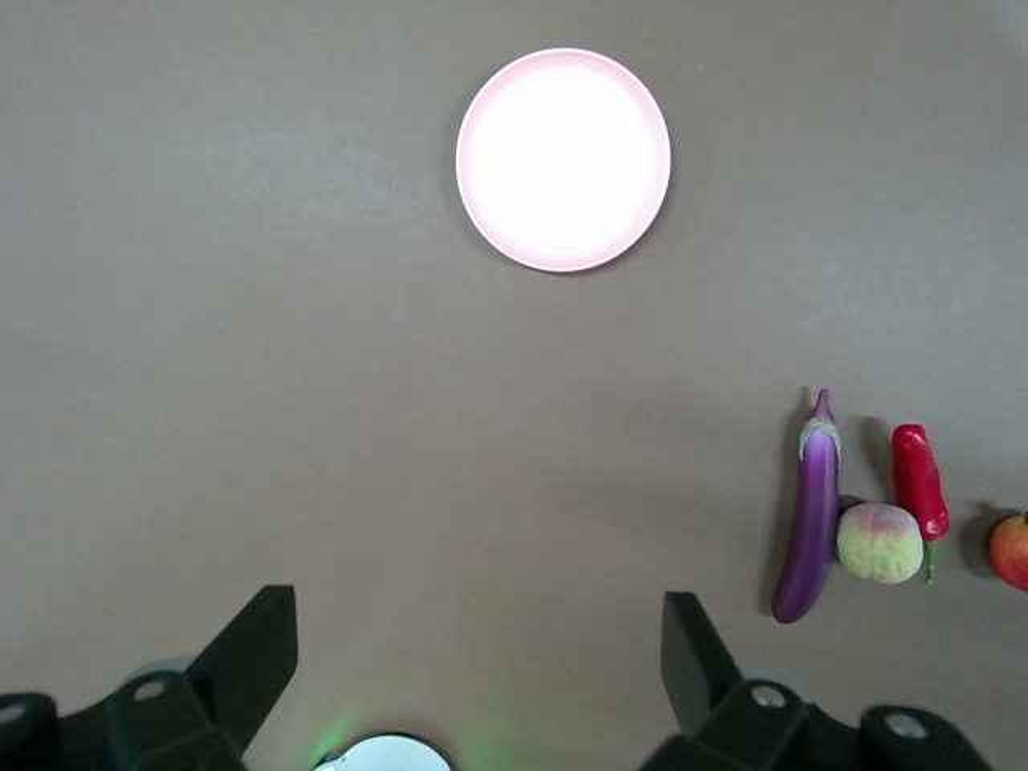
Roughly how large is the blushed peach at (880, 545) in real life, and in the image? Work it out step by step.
Real span ≈ 7.6 cm
Edges: (880, 503), (880, 582)
Span in pixels = 582 - 503 = 79 px
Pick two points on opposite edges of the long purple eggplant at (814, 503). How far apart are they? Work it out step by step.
Real span ≈ 22.0 cm
Edges: (795, 620), (830, 412)
Span in pixels = √((830 - 795)² + (620 - 412)²) = 211 px
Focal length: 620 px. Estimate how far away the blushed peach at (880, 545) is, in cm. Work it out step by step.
Depth = focal length × real span / span in pixels = 620 × 7.6 / 79 = 59.6 cm
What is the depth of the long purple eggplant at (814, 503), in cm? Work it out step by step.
Depth = focal length × real span / span in pixels = 620 × 22.0 / 211 = 64.6 cm
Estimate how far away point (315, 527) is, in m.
0.663
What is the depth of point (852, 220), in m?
0.601
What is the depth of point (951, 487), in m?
0.647
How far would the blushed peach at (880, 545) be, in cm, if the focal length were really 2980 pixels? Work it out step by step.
Depth = focal length × real span / span in pixels = 2980 × 7.6 / 79 = 286.7 cm
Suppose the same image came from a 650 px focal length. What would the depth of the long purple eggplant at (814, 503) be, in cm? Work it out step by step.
Depth = focal length × real span / span in pixels = 650 × 22.0 / 211 = 67.8 cm
